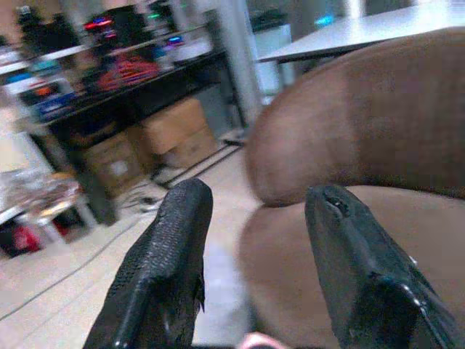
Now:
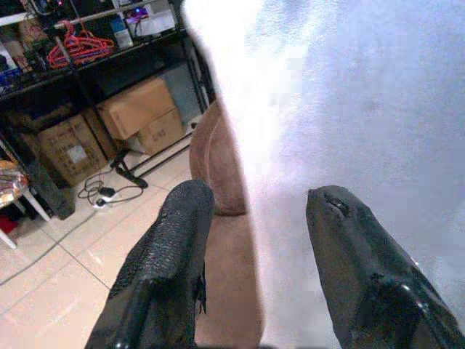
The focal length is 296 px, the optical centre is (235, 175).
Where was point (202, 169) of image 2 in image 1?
[250, 167]
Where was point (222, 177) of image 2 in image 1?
[268, 173]
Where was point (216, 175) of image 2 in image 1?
[263, 171]
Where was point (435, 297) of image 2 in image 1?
on the gripper
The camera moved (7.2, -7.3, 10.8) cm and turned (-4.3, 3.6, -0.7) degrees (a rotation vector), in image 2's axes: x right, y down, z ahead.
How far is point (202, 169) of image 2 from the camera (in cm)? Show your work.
Match in image 1: (250, 167)
Lens distortion: small
Corrected for the turn = (250, 167) rotated by (4.3, -3.6, 0.7) degrees = (232, 145)
Shift in x = 232 − 202 = 30 px
Pixels from centre = 232 − 235 = -3 px
Depth = (focal length × move right − pixels from centre × move ahead) ÷ shift = (296 × 7.2 − (-3) × 10.8) ÷ 30 = (2131.2 − (-32.4)) ÷ 30 = 2163.6 ÷ 30 = 72.1 cm
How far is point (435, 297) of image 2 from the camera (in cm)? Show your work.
Match in image 1: it moves with the camera, so can't triangulate
Depth ≈ 6.4 cm
